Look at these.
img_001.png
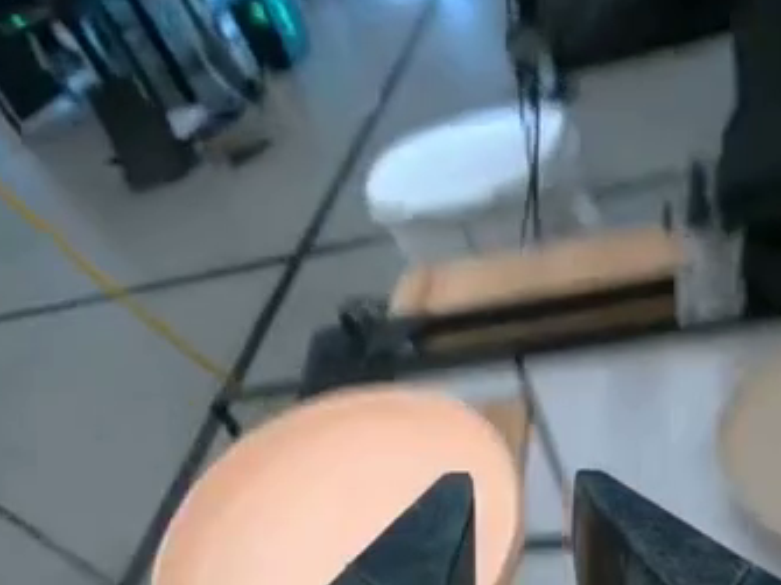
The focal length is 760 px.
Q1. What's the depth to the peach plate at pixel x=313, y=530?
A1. Relative to the camera, the peach plate at pixel x=313, y=530 sits at a depth of 15.2 in.

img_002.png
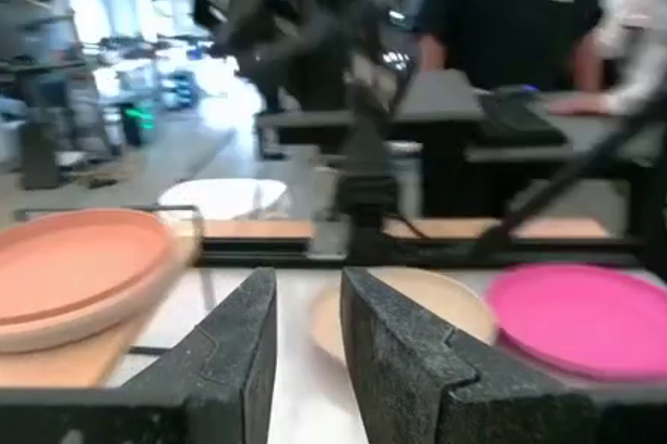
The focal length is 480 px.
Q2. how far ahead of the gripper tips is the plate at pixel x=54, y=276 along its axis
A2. Counting only the direction the gripper points, the plate at pixel x=54, y=276 is ahead of the jaw tips by 10.6 in.

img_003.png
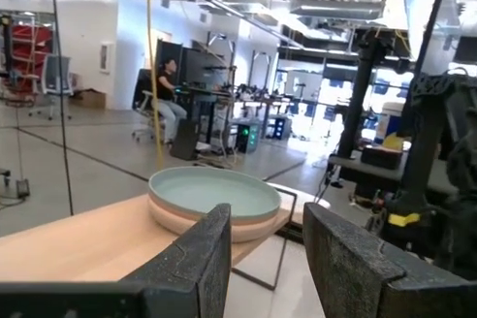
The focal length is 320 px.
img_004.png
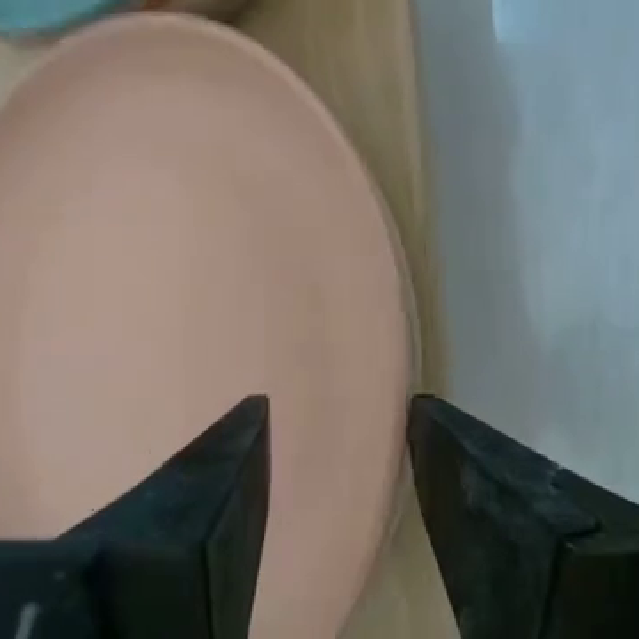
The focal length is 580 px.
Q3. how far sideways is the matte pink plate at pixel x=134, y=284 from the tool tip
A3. I need to move sideways to line up with the matte pink plate at pixel x=134, y=284, and the move is 2.5 in left.

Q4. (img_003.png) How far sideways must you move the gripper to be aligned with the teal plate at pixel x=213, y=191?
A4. Lining my fingers up with the teal plate at pixel x=213, y=191 takes a sideways move of 2.0 in left.

